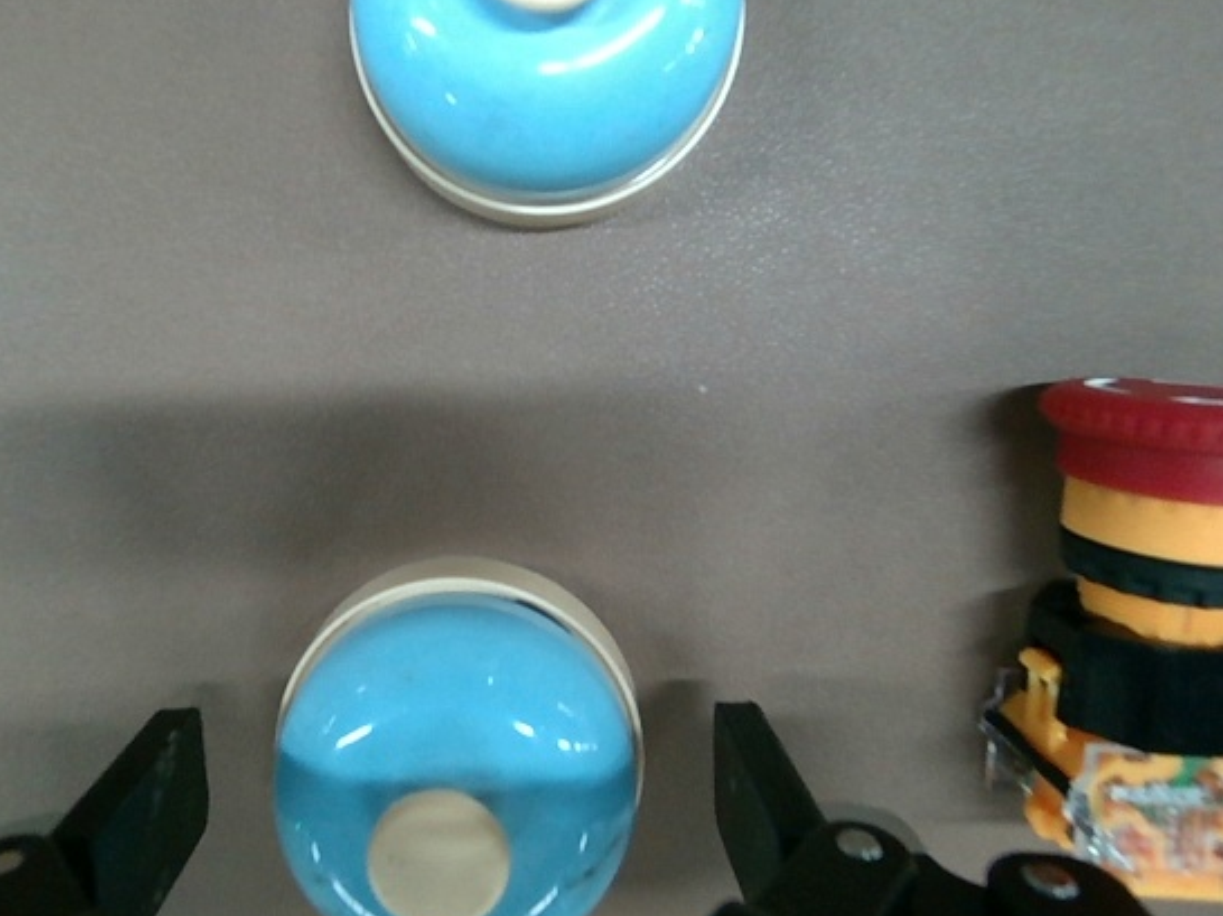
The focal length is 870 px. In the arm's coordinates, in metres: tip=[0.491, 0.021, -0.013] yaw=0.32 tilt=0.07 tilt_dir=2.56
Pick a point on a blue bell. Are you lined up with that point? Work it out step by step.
Blue bell: at (460, 762)
Where the gripper would land: (458, 722)
Error right in the image: about 0.005 m
Error up in the image: about 0.012 m, ignoring height (the point only appears below the landing spot because of the viewpoint)
Image right, in the arm's axes = (cos(yaw), sin(yaw)) = (cos(0.32), sin(0.32)) = (0.949, 0.315)
Image up, in the arm's axes = (-sin(yaw), cos(yaw)) = (-0.315, 0.949)
Move = error right * image right + error up * image up = 0.005 * (0.949, 0.315) + 0.012 * (-0.315, 0.949) = (0.001, 0.013) m
Target = tip + move = (0.491, 0.021) + (0.001, 0.013) = (0.492, 0.034) m
Distance to move = sqrt(0.001^2 + 0.013^2) = 0.013 m
Lined up (within 0.02 m)? 0.013 < 0.02, so yes
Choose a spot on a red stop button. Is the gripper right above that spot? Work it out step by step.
Red stop button: at (1139, 605)
Where the gripper would land: (458, 722)
Error right in the image: about 0.106 m
Error up in the image: about 0.030 m
Image right, in the arm's axes = (cos(yaw), sin(yaw)) = (cos(0.32), sin(0.32)) = (0.949, 0.315)
Image up, in the arm's axes = (-sin(yaw), cos(yaw)) = (-0.315, 0.949)
Move = error right * image right + error up * image up = 0.106 * (0.949, 0.315) + 0.030 * (-0.315, 0.949) = (0.091, 0.062) m
Target = tip + move = (0.491, 0.021) + (0.091, 0.062) = (0.582, 0.083) m
Distance to move = sqrt(0.091^2 + 0.062^2) = 0.110 m
Lined up (within 0.02 m)? 0.110 >= 0.02, so no
